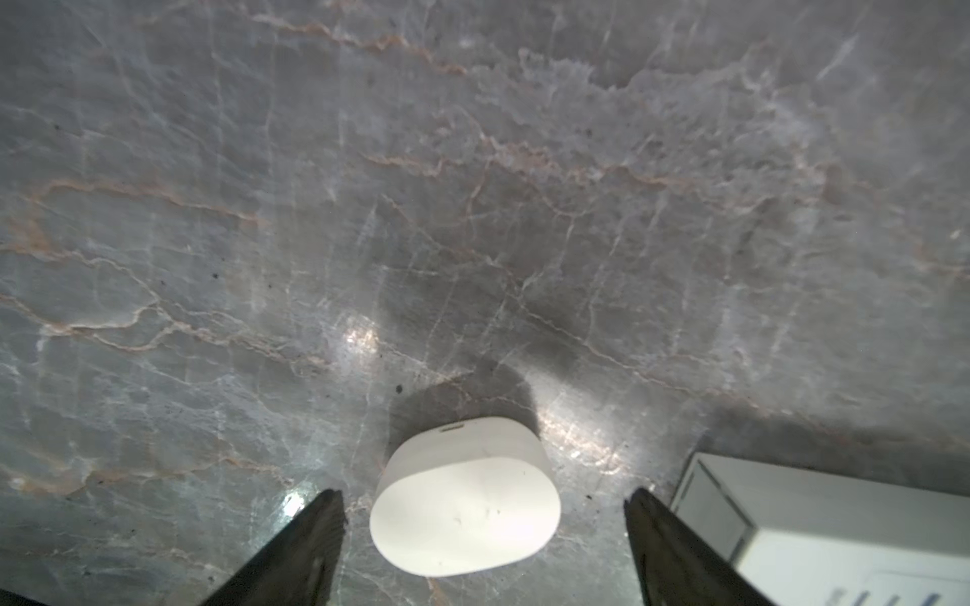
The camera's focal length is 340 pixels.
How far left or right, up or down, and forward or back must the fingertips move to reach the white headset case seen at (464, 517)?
Left: 5 millimetres; down: 12 millimetres; forward: 3 millimetres.
